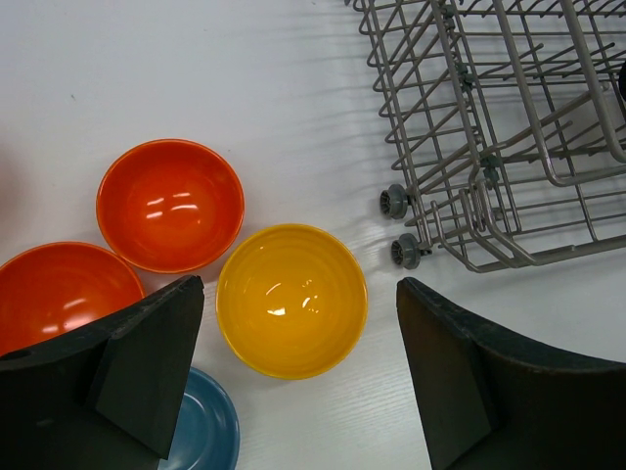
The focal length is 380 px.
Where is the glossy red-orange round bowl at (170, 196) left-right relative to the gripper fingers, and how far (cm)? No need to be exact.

About 12 cm left.

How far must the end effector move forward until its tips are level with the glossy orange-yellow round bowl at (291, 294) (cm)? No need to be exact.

About 9 cm along the axis.

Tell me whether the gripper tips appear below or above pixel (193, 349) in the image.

In the image, the gripper tips are above pixel (193, 349).

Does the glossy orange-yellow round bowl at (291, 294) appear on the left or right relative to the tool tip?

Left, judging by the image.

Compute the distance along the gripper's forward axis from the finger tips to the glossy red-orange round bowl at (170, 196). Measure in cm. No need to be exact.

Roughly 15 cm.

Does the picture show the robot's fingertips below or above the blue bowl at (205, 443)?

The robot's fingertips appear above the blue bowl at (205, 443) in the picture.

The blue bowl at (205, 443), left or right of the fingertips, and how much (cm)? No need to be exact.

8 cm left or so.

